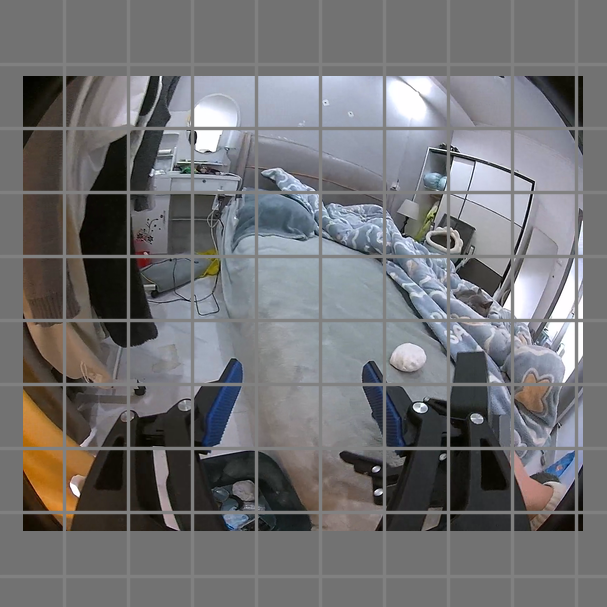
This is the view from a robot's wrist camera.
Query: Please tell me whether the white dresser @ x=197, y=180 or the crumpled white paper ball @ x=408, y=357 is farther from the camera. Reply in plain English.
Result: the white dresser
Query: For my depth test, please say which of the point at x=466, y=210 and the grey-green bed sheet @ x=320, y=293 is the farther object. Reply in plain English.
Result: The point at x=466, y=210, it's more distant.
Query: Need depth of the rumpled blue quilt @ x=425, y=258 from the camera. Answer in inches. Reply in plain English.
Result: About 37.4 in from the camera.
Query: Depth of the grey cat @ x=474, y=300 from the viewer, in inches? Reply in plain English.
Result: 25.3 in.
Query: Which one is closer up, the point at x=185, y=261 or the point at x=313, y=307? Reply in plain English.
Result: That's the point at x=313, y=307.
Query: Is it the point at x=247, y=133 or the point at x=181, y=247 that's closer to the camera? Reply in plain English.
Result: The point at x=247, y=133 is nearer.
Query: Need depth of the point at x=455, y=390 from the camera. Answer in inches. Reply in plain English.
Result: Looks like 3.9 in.
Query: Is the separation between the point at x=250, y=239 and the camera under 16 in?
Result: No
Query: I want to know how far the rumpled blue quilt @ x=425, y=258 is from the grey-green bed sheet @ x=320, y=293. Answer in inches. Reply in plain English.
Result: It's about 29.0 in.
